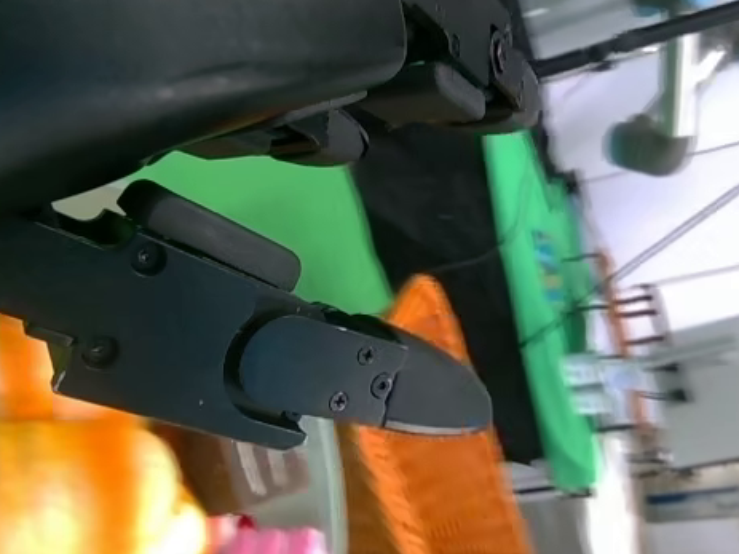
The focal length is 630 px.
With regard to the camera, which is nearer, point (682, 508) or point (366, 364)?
point (366, 364)

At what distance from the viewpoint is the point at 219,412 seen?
0.077 m

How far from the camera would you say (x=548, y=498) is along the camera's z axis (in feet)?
3.427

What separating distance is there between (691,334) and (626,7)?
2.867 ft

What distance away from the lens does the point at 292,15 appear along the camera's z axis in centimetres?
6.2

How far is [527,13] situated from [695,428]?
109.7 cm

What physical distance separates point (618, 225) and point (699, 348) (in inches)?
26.81

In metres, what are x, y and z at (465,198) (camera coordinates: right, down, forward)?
(0.139, -0.114, 0.897)

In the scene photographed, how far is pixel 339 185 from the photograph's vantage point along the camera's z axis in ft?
1.870

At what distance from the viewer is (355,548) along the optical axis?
353mm

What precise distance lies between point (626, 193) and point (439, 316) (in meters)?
1.764

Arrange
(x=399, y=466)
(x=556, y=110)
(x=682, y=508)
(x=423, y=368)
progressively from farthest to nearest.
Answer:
(x=682, y=508) → (x=556, y=110) → (x=399, y=466) → (x=423, y=368)

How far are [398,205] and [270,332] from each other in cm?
85.0

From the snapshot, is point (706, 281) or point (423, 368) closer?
point (423, 368)

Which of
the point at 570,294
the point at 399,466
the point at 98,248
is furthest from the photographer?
the point at 570,294

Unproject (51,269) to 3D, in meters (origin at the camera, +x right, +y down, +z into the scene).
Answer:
(-0.033, -0.001, 0.068)

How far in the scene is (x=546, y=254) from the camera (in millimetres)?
1023

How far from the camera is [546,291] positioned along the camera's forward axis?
0.964 m

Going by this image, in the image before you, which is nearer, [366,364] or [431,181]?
[366,364]

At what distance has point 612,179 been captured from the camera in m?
2.018

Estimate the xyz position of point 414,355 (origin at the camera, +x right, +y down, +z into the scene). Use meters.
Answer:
(0.007, 0.011, 0.091)

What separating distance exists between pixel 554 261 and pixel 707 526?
5474mm

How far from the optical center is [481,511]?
515mm
